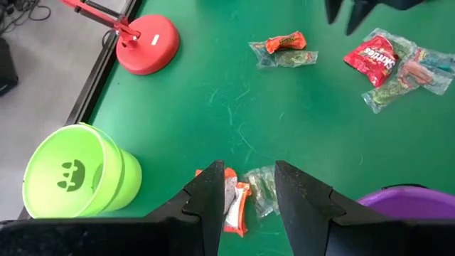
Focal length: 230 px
Which side of the image should the red candy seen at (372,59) move toward to become horizontally centred?
=> left
What should the robot do to move the orange-red candy packet seen at (293,41) to where the red candy seen at (372,59) is? Give the distances along the camera's left/right, up/down and forward/back. [m]
=> 0.121m to the right, 0.048m down, 0.048m back
